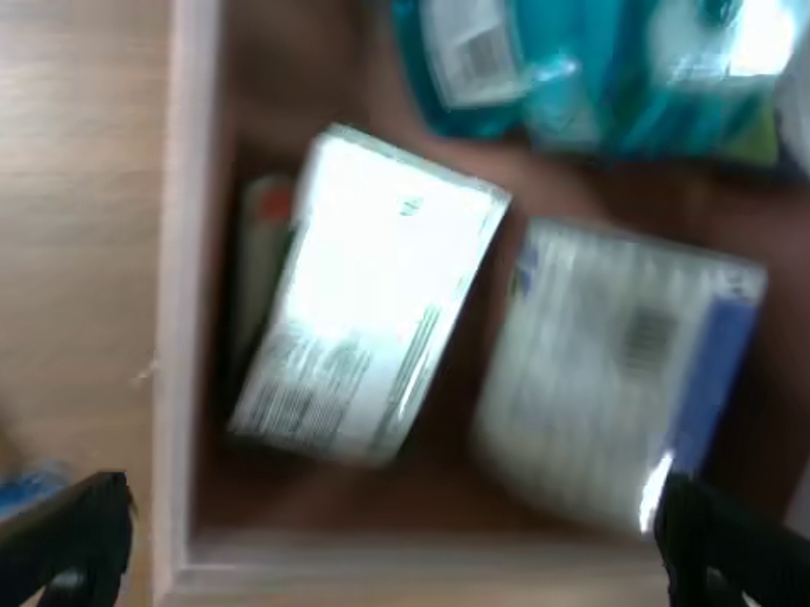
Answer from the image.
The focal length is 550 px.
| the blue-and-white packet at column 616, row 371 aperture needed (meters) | 0.069 |
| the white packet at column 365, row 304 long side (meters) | 0.092 |
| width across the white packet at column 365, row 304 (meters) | 0.050 |
